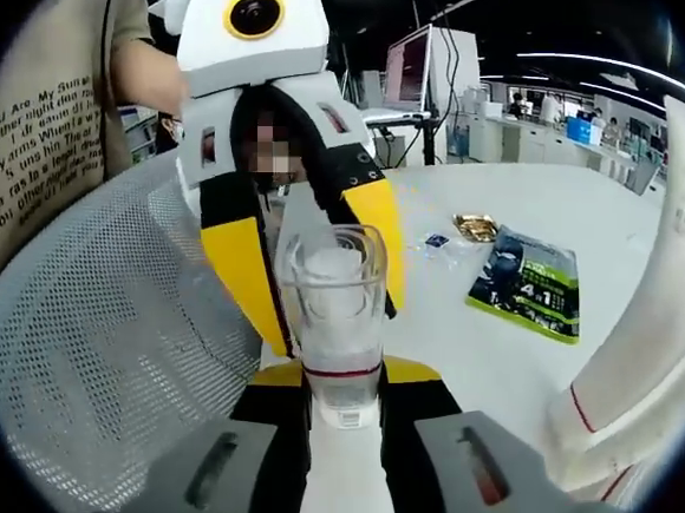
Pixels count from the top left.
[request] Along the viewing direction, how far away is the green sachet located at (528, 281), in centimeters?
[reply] Roughly 19.6 centimeters.
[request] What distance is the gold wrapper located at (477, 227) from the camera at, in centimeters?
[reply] 29.4 centimeters.
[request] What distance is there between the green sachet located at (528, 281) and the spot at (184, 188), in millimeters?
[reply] 278 millimeters
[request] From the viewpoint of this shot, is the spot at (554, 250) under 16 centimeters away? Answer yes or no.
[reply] no
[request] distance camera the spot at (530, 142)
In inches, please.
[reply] That's 77.4 inches.
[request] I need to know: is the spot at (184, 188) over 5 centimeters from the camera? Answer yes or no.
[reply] yes
